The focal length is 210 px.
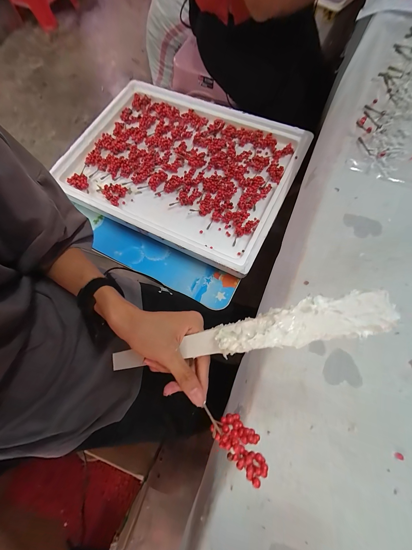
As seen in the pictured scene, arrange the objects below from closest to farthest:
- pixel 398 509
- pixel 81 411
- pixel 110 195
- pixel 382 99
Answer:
pixel 398 509
pixel 81 411
pixel 382 99
pixel 110 195

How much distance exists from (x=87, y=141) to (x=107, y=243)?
32.6cm

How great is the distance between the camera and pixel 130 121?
656 millimetres

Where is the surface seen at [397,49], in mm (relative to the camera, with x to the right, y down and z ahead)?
(362, -426, 399)

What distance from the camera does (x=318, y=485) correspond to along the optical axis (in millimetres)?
233

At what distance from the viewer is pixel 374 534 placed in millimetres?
222

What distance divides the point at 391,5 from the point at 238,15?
343 millimetres

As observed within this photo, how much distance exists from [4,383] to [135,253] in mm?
344

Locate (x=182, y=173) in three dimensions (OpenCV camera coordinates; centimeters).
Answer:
(-6.5, -27.9, 58.3)

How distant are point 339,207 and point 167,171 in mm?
445

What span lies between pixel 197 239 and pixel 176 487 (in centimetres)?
93.5

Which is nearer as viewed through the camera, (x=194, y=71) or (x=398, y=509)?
(x=398, y=509)

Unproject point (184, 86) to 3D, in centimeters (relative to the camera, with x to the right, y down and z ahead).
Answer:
(-8.4, -74.1, 83.4)

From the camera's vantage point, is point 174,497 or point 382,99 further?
point 174,497

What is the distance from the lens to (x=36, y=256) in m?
0.294

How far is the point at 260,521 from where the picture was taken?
227 mm

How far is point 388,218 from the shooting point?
320mm

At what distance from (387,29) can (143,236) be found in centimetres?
69.1

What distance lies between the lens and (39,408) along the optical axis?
1.012 ft

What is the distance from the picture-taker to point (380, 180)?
335mm

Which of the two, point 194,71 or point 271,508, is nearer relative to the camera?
point 271,508

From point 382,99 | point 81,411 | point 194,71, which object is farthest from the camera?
point 194,71

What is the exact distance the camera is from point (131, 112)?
665 mm
